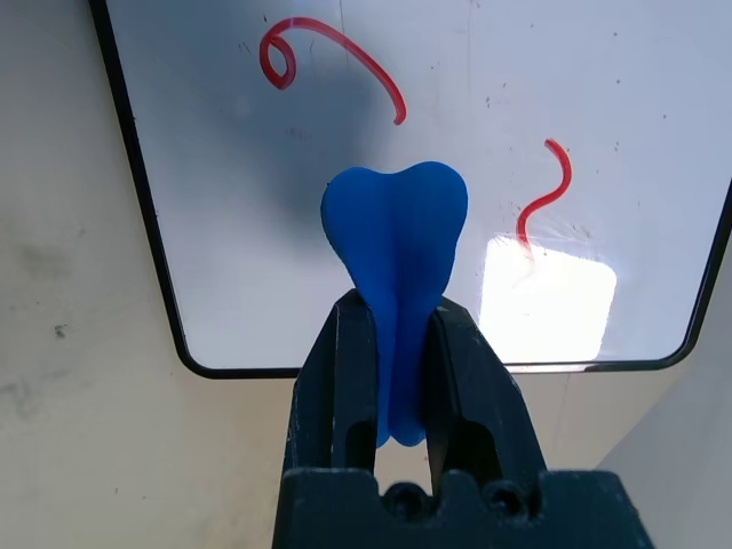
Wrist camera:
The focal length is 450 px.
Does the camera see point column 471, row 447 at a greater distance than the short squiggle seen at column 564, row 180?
No.
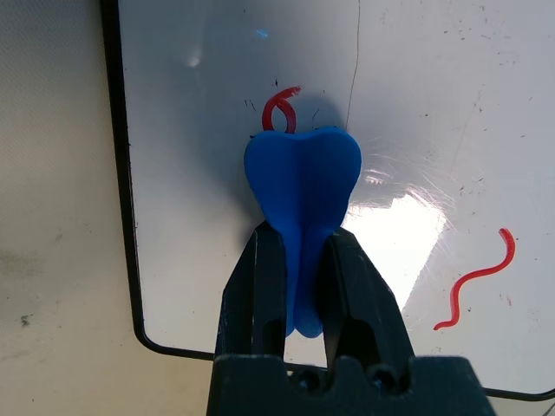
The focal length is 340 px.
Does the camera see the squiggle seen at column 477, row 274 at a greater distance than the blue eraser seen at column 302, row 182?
Yes.
